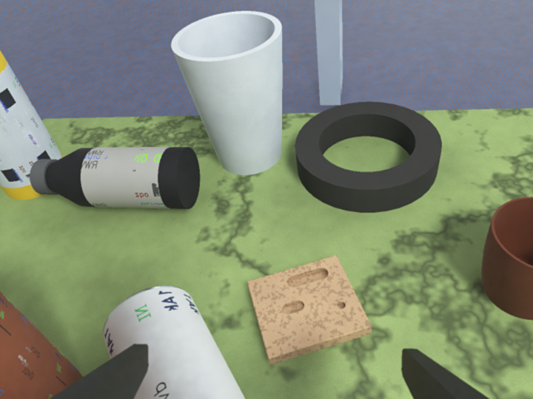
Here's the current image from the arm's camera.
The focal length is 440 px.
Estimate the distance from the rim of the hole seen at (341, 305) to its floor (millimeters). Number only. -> 4
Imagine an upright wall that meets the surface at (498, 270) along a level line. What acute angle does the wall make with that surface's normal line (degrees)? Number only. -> 87
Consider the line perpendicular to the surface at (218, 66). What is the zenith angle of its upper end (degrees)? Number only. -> 85
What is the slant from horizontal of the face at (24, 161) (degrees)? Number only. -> 90
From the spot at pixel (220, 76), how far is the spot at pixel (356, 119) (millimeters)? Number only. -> 138
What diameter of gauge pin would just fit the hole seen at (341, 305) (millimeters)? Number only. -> 5
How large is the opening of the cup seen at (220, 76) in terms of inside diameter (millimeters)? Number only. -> 72
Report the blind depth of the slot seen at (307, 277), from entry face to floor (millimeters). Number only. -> 5
